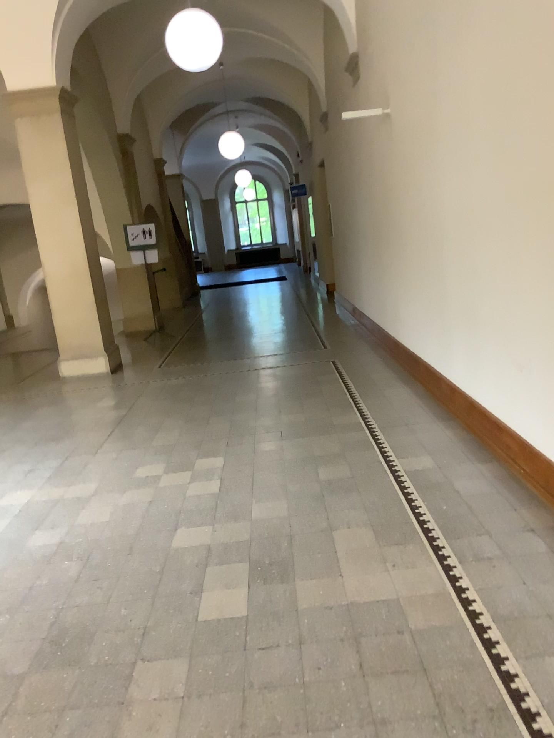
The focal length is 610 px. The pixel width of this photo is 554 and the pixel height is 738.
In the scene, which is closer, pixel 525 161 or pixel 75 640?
pixel 75 640

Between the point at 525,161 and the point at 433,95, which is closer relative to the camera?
the point at 525,161

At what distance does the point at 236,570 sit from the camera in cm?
274

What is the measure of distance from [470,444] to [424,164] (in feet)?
6.74

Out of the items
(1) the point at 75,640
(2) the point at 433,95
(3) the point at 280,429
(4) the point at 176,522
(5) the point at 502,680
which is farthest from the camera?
(3) the point at 280,429

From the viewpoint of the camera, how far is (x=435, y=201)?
4305 millimetres

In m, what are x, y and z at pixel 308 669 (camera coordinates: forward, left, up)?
(2.08, -0.11, -1.05)

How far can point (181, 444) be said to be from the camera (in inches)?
176

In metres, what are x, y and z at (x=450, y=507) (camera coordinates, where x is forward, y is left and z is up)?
(3.09, -0.88, -0.74)

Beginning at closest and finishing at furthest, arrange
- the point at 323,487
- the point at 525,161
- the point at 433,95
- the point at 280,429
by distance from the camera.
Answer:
the point at 525,161 < the point at 323,487 < the point at 433,95 < the point at 280,429

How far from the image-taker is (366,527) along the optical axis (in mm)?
2998

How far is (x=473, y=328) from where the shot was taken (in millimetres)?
3840

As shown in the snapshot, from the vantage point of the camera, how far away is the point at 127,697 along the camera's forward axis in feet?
6.69

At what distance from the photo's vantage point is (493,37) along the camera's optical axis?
308 cm

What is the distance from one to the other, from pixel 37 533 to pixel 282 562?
4.71 feet

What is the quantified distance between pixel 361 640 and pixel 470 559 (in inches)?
27.0

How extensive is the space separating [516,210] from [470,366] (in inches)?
48.9

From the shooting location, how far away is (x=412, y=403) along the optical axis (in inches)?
190

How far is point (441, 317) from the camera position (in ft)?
14.7

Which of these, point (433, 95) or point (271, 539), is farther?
point (433, 95)

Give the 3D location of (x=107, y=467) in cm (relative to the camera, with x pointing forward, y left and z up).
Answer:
(417, 115, -72)

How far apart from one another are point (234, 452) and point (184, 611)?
5.83ft

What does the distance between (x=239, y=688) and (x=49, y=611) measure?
1.01m
